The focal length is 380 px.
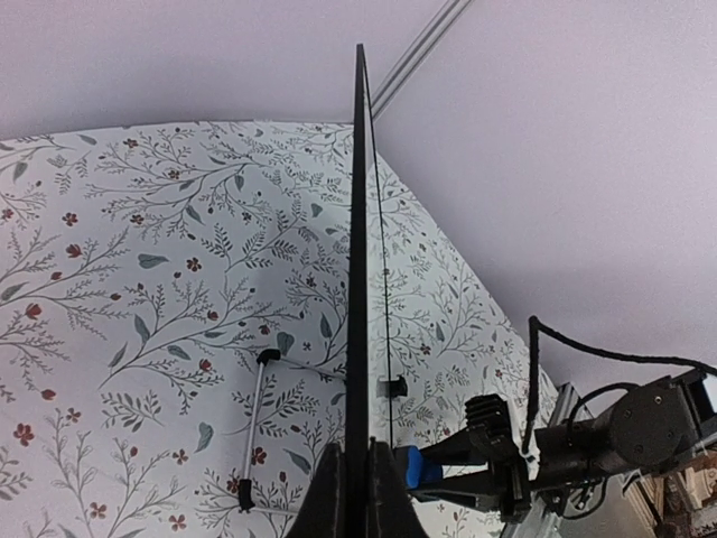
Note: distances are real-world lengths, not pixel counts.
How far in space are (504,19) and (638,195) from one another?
0.41 metres

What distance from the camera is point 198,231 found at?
40.1 cm

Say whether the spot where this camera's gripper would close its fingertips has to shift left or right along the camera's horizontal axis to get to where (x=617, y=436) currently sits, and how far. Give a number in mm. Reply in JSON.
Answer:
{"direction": "right", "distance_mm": 172}

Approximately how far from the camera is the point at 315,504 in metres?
0.06

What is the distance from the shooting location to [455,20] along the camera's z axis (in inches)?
25.24

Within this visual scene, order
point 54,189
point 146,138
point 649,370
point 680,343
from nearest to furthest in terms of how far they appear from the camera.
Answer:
point 54,189, point 146,138, point 680,343, point 649,370

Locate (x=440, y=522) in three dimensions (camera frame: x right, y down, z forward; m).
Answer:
(0.094, 0.284, 0.347)

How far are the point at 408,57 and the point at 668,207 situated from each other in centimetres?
57.9

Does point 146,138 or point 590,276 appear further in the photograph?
point 590,276

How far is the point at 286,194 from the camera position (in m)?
0.52

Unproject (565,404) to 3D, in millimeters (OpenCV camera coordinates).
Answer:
(409, 273, 634)

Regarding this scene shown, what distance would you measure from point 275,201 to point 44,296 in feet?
1.03

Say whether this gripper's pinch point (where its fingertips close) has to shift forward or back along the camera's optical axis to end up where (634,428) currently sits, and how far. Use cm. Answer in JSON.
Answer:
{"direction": "forward", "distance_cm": 9.7}

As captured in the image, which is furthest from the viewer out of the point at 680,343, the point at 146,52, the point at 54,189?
the point at 680,343

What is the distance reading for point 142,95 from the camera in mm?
418

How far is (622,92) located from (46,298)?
829 mm

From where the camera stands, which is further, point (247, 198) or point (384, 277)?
point (384, 277)

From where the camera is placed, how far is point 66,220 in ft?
1.00

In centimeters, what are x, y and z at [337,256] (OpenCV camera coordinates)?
(-2.3, -1.0, 50.9)

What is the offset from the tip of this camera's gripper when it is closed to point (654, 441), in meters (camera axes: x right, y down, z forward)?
(0.198, 0.065, 0.086)

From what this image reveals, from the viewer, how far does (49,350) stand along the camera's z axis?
0.24m

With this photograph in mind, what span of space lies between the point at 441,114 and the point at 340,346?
1.739 feet

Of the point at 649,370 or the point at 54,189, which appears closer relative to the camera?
the point at 54,189

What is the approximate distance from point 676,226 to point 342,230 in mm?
572

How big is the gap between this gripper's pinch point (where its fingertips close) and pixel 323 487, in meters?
0.03

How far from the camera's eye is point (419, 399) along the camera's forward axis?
44.2cm

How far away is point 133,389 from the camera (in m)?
0.27
